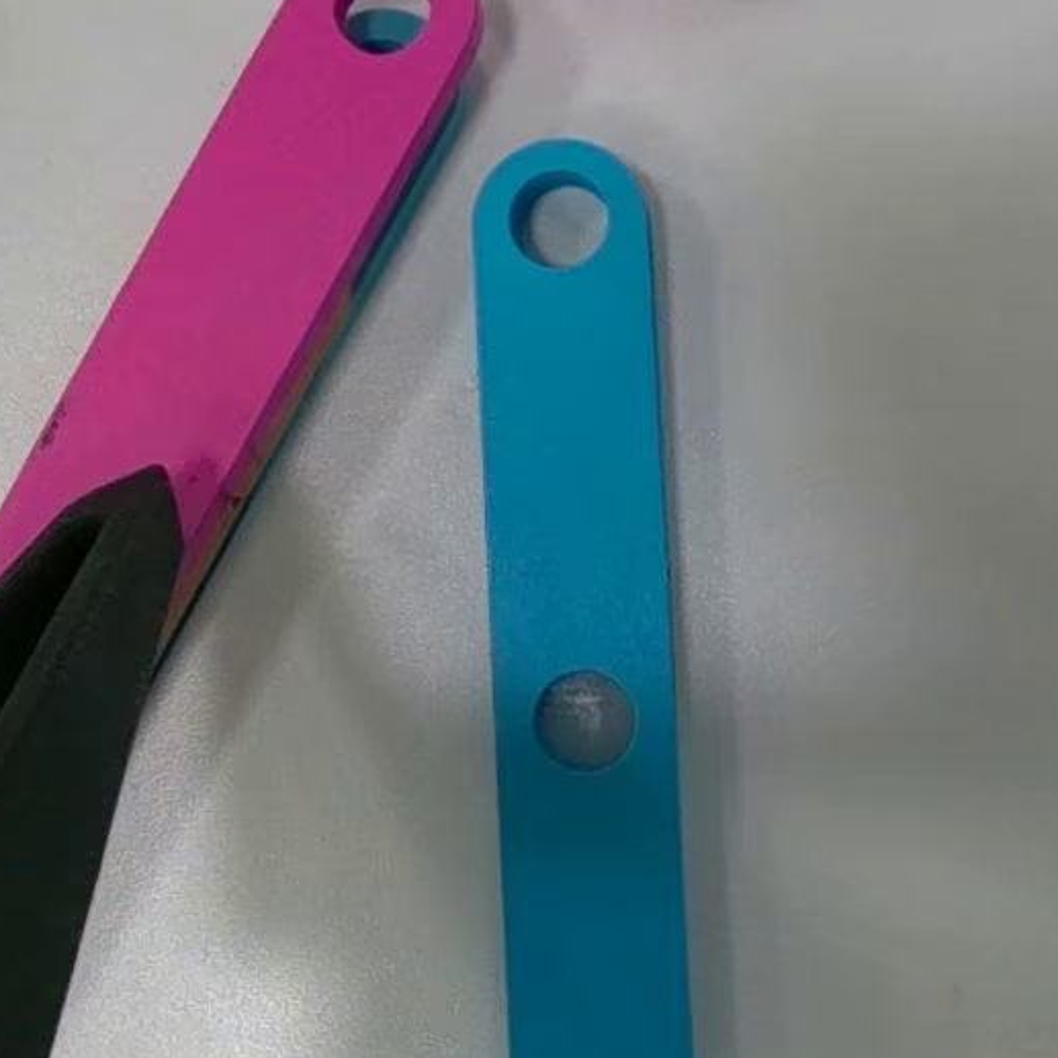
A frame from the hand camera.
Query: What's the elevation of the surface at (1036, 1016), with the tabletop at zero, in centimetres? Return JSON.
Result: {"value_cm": 0.0}
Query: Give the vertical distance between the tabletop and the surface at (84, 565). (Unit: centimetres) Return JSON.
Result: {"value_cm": 3.4}
